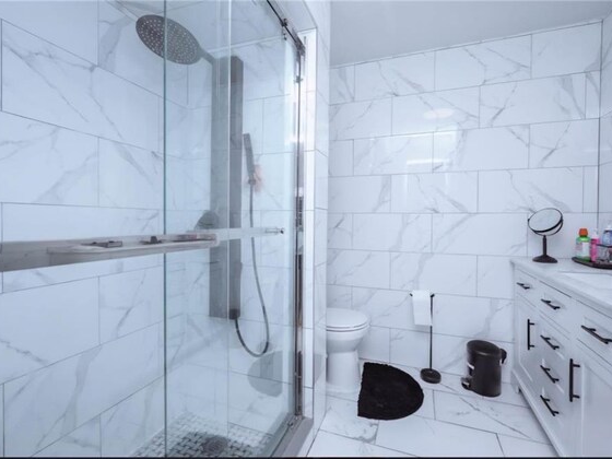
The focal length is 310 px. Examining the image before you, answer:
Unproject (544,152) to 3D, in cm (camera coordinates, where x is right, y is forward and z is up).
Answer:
(143, 176, 46)

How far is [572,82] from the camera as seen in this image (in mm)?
1704

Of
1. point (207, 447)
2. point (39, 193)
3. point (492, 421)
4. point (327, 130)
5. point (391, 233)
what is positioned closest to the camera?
point (492, 421)

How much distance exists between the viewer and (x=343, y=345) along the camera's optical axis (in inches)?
68.0

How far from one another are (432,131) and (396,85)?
1.36ft

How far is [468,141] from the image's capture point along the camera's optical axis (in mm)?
1919

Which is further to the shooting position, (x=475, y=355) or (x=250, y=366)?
(x=475, y=355)

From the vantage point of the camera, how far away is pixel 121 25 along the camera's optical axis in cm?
143

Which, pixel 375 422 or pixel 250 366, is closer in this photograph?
pixel 375 422

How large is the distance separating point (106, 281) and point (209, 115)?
95 cm

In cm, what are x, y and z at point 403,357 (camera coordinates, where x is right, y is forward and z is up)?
(68, 207, -88)

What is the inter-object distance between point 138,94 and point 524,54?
2.19 m

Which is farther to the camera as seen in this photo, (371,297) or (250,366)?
(371,297)

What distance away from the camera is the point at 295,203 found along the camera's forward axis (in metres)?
1.42

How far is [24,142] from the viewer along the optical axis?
1.18 metres

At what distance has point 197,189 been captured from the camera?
928 mm

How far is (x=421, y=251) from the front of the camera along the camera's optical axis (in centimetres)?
203

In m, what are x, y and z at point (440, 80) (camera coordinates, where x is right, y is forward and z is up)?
(0.89, 1.98, 0.98)

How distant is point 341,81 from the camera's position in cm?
223

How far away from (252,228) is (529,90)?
187 cm

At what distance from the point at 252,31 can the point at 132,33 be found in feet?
2.09

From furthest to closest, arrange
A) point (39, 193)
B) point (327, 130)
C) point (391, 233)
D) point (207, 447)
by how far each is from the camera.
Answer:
point (391, 233) → point (327, 130) → point (39, 193) → point (207, 447)

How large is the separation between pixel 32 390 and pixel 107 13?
5.21 ft
